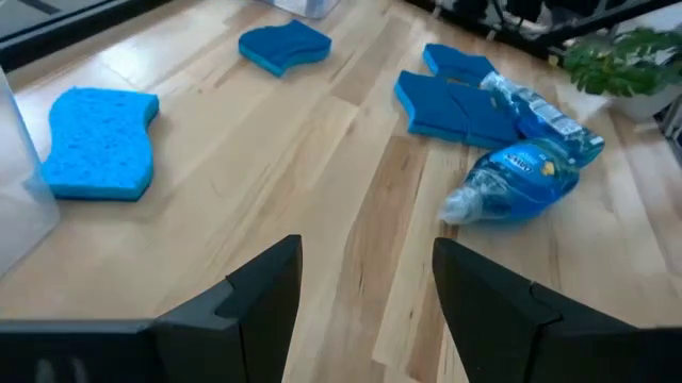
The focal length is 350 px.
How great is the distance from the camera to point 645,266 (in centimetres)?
34.2

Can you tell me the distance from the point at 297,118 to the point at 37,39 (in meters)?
0.242

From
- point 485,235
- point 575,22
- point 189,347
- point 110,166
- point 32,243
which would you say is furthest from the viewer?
point 575,22

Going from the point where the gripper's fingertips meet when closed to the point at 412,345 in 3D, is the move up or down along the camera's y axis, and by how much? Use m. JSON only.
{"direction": "down", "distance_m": 0.082}

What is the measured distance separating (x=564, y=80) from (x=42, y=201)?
721 millimetres

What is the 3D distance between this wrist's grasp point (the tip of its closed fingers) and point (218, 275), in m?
0.156

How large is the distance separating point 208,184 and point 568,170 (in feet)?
1.101

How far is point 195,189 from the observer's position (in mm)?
268

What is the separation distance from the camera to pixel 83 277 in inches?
8.16

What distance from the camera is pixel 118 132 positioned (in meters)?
0.263

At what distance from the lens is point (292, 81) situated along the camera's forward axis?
39.3 cm

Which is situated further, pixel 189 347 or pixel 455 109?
pixel 455 109

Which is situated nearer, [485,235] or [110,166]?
[110,166]

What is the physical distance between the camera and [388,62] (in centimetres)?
48.0

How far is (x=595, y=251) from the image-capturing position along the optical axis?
33.7 cm

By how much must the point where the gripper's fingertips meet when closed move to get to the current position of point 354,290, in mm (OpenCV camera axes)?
(-2, 49, 137)

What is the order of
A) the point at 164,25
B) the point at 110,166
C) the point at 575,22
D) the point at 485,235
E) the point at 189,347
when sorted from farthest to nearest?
1. the point at 575,22
2. the point at 164,25
3. the point at 485,235
4. the point at 110,166
5. the point at 189,347

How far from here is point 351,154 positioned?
1.110 ft

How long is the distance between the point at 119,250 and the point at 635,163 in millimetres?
607

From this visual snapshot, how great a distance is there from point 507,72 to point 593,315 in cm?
58.6

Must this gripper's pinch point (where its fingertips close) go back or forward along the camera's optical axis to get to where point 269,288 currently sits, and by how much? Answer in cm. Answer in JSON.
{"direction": "back", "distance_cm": 4.0}

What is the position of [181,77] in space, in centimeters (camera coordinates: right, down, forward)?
(-16.4, -12.1, 34.9)

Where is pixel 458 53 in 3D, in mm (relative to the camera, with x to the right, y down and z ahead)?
(176, -217, 525)

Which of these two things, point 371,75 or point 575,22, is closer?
point 371,75

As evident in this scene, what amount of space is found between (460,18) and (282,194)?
544 mm

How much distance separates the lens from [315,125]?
355mm

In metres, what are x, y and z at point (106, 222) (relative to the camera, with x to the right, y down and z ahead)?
(-0.161, 0.019, 0.232)
